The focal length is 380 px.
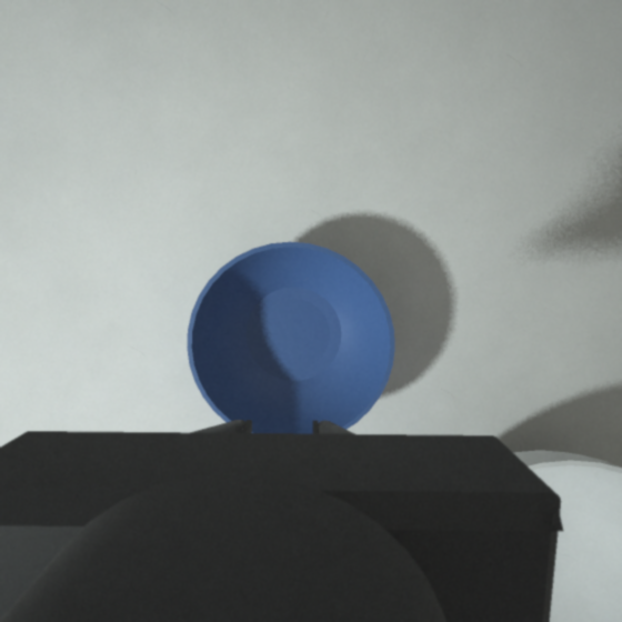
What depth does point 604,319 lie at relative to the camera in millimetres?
275

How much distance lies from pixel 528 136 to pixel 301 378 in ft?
0.75

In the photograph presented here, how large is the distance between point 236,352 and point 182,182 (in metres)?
0.12

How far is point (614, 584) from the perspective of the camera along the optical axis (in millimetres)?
275

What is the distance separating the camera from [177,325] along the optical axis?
10.86 inches

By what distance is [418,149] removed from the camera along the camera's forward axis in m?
0.26

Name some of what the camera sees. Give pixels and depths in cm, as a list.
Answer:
- bowl (290, 339): 27.3 cm

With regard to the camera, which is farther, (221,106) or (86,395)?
(86,395)

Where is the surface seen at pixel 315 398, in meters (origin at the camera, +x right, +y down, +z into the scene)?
(0.004, 0.062, 0.267)

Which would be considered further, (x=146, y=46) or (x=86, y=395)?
(x=86, y=395)

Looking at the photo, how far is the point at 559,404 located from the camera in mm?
284

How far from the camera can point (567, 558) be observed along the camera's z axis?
0.963 ft

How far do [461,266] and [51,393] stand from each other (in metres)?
0.32

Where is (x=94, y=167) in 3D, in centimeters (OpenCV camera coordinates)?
(-14.8, -9.9, 26.0)

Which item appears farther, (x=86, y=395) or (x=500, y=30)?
(x=86, y=395)

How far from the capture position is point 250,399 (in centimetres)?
26.1

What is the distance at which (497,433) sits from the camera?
0.943 feet

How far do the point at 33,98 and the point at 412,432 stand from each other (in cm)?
35.4
